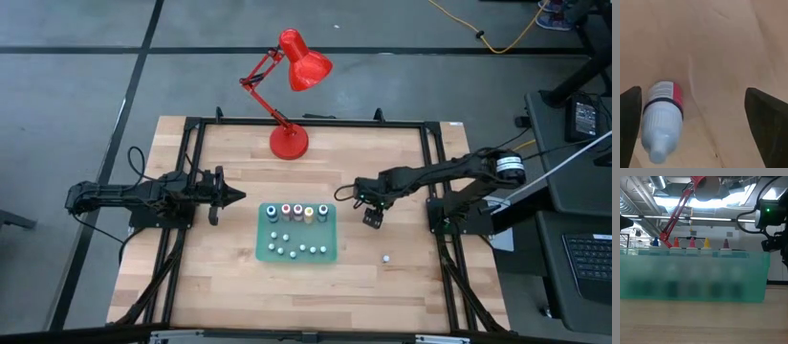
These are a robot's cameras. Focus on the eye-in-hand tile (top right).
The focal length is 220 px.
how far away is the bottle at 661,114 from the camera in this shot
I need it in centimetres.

8.5 cm

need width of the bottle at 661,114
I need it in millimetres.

17 mm

